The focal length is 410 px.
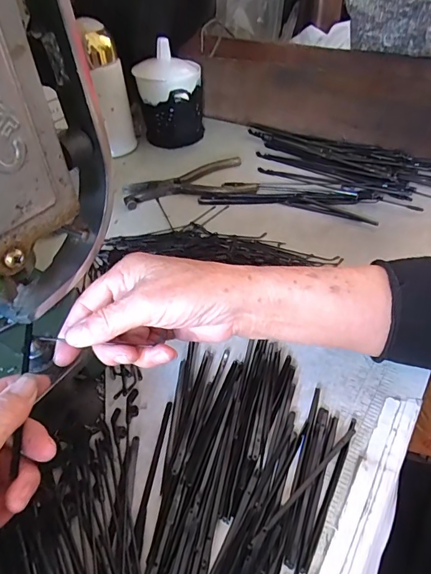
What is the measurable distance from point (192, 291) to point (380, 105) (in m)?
0.426

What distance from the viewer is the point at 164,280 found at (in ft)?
0.824

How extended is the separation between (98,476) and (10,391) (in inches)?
3.21

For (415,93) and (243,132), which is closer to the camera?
(415,93)

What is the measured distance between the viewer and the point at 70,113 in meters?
0.238

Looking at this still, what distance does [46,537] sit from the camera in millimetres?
234

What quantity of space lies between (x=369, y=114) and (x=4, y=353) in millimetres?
507

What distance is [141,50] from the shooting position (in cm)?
57.2

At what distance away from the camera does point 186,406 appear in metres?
0.299

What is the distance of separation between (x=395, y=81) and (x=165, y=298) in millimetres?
442

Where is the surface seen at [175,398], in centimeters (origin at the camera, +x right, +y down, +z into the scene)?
(-2.9, 8.1, 30.2)

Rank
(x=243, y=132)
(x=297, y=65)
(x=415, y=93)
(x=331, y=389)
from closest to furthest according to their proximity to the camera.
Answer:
(x=331, y=389), (x=415, y=93), (x=297, y=65), (x=243, y=132)

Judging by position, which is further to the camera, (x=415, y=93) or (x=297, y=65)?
(x=297, y=65)

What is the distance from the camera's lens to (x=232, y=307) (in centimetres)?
25.3

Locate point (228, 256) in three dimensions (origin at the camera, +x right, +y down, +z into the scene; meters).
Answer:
(0.013, -0.030, 0.408)

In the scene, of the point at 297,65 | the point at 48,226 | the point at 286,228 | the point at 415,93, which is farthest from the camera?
the point at 297,65

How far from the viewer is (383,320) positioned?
0.894ft

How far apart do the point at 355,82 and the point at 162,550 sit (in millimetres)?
546

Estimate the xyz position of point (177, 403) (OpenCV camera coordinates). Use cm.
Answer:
(-2.7, 8.4, 30.0)

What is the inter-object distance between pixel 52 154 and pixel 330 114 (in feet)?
1.551

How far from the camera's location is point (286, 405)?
0.961 ft

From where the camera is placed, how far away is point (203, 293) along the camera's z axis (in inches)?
9.79

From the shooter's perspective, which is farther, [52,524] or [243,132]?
[243,132]
